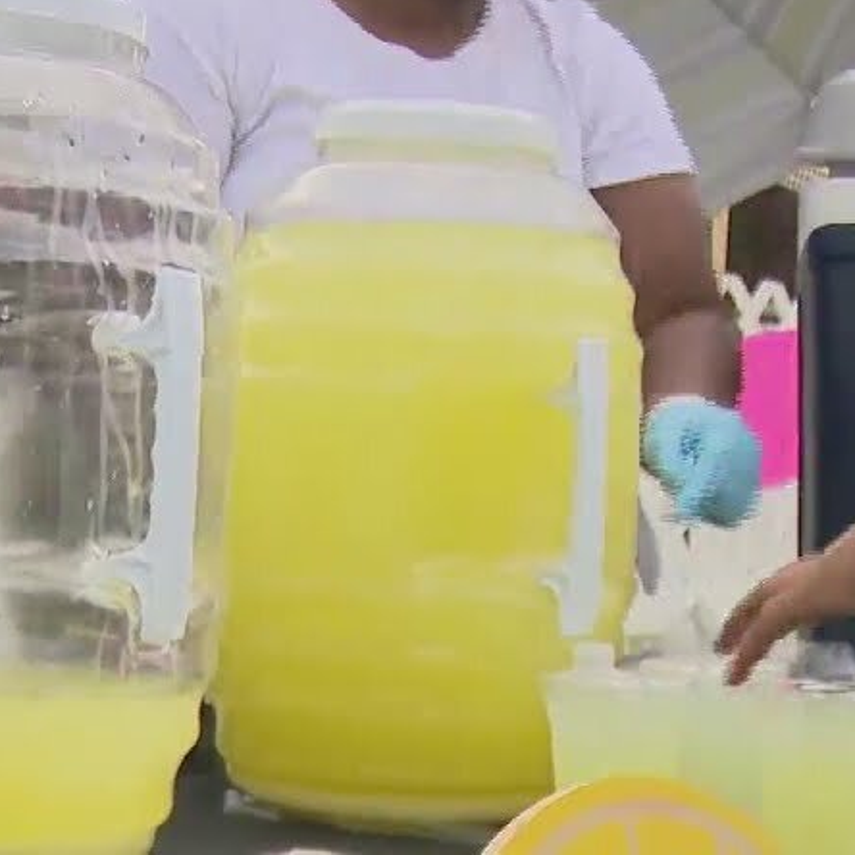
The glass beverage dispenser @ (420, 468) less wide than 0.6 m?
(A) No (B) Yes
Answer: (B)
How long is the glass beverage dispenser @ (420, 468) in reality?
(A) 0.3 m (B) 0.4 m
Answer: (B)
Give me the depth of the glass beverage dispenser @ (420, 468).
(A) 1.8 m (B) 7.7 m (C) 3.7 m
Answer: (A)
